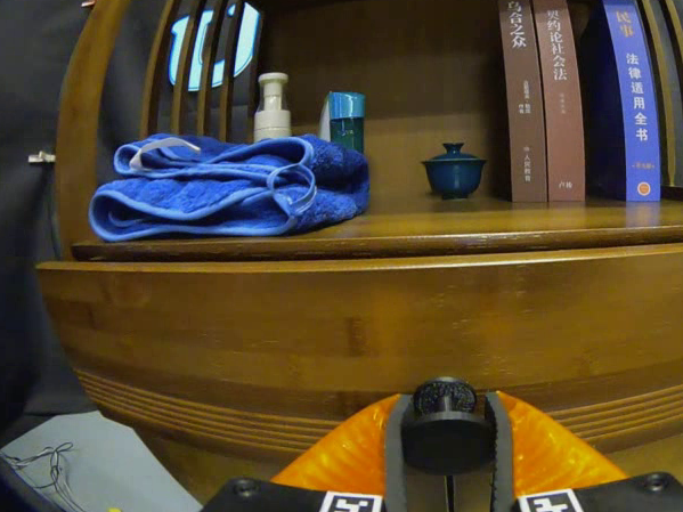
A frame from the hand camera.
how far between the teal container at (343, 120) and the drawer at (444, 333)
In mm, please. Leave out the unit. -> 307
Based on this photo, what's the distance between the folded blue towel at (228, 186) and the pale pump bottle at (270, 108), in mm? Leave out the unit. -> 242
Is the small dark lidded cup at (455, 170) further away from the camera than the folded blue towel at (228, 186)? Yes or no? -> Yes.
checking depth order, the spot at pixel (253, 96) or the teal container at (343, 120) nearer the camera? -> teal container at (343, 120)
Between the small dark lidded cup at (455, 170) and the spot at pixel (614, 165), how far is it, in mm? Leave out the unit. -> 169
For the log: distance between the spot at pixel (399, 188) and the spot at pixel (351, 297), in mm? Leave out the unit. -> 377
